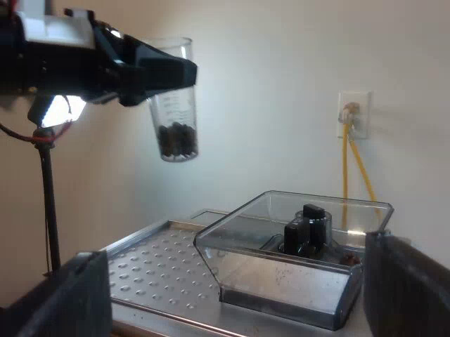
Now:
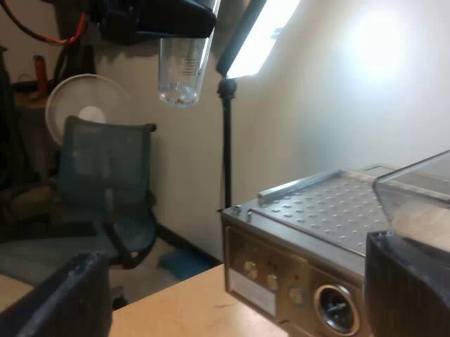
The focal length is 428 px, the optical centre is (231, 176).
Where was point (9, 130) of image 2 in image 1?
out of view
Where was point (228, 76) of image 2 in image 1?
[43, 125]
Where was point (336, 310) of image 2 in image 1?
out of view
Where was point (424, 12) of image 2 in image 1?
[232, 62]
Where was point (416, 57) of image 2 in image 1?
[230, 102]
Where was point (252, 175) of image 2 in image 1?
[83, 227]
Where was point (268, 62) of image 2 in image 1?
[90, 108]
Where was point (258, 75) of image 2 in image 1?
[80, 122]
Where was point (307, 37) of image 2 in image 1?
hidden
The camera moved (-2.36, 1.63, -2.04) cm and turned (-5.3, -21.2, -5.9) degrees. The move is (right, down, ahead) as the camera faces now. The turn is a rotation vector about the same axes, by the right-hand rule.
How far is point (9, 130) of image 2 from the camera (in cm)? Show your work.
In image 1: out of view, so can't triangulate
Depth by eye: about 243.7 cm
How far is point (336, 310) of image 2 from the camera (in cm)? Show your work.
In image 1: out of view, so can't triangulate
Depth by eye: about 35.2 cm
